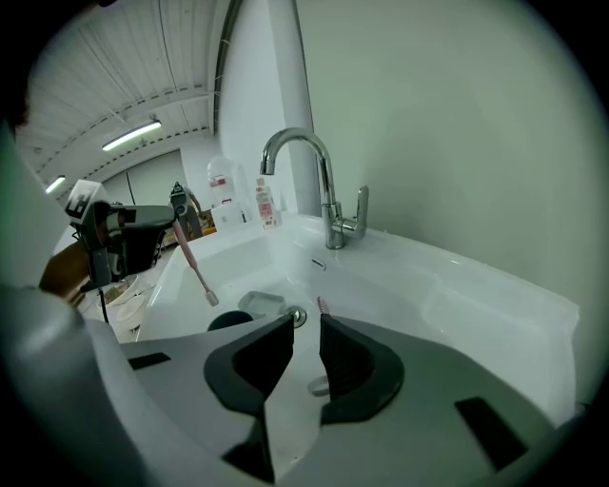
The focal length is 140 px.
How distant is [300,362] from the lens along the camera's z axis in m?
0.23

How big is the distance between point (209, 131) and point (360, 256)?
464.3 centimetres

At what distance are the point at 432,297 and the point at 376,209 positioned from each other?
11.60 inches

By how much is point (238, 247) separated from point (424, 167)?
60.4 cm

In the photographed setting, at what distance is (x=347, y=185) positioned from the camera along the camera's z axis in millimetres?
464

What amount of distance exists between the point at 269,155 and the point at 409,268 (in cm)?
30.9

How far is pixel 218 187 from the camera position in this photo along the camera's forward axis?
129.1cm

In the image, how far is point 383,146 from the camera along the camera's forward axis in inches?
12.50

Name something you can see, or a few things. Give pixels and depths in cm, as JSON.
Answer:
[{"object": "black cup", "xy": [227, 321], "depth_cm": 21.0}]

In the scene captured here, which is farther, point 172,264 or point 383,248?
point 172,264

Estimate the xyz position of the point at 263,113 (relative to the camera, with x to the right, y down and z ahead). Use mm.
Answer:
(-196, -601, 521)

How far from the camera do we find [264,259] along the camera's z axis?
0.54m

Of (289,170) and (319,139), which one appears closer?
(319,139)

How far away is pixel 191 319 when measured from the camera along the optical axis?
274mm

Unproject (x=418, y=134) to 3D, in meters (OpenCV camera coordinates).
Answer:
(0.262, -0.252, 0.235)

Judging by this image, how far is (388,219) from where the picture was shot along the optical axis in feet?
1.24

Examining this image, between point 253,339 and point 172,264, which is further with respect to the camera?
point 172,264

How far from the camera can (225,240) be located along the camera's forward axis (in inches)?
21.24
